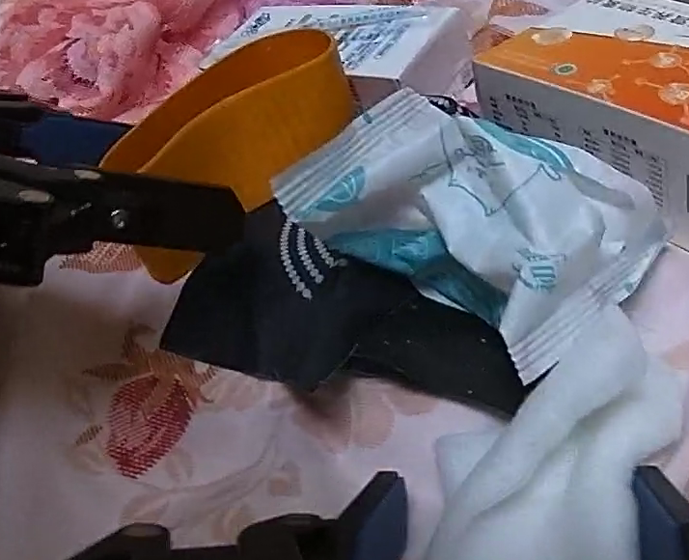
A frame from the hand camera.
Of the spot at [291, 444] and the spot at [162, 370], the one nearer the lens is the spot at [291, 444].
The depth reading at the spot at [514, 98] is 23.1 centimeters.
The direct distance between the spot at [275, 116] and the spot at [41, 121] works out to 8.4 centimeters.
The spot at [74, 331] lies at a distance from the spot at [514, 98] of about 17.0 centimeters.
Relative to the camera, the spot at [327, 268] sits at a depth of 20.8 centimeters.
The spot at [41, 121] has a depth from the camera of 23.1 centimeters.
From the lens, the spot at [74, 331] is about 24.0 centimeters away.
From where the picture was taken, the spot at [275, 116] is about 23.8 centimeters away.
